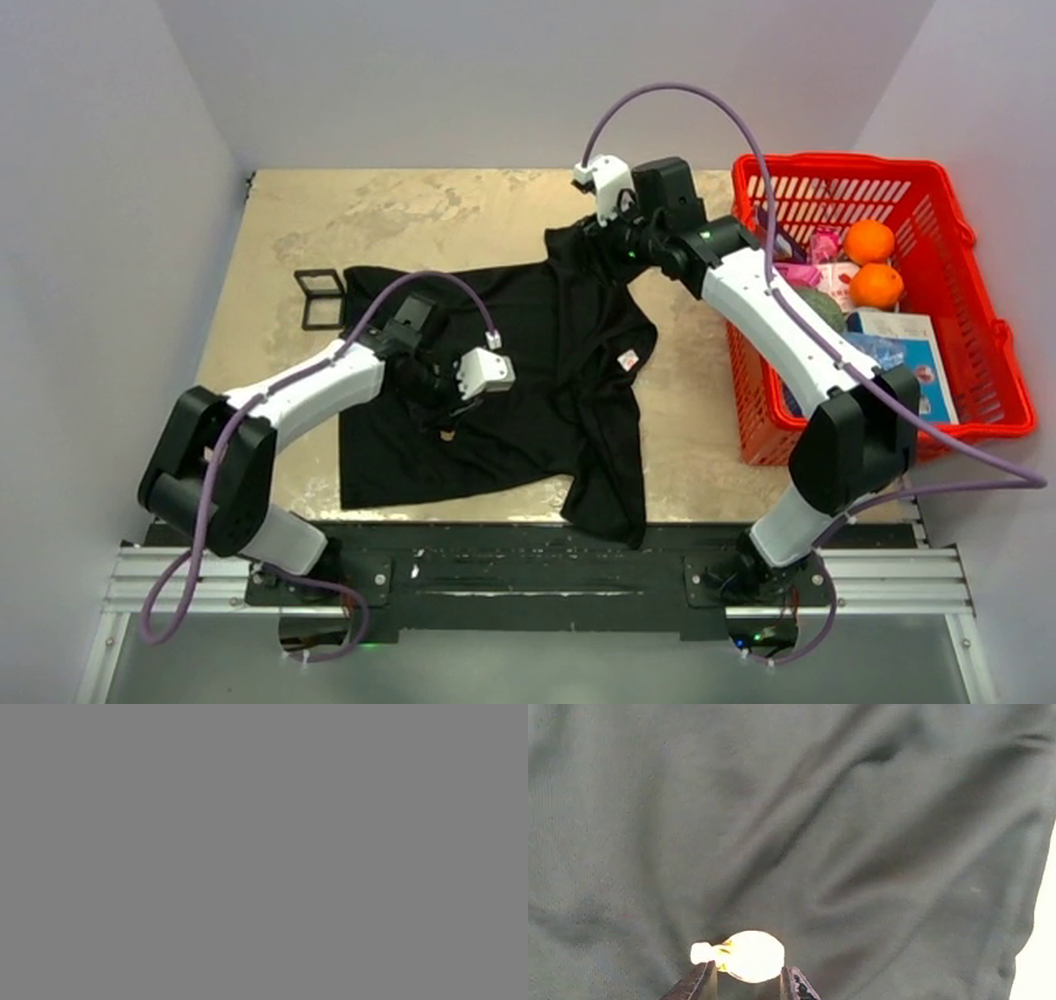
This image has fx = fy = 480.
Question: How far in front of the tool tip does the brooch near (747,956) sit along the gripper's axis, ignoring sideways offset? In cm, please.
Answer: 2.1 cm

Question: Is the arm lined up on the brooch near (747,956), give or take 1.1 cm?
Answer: no

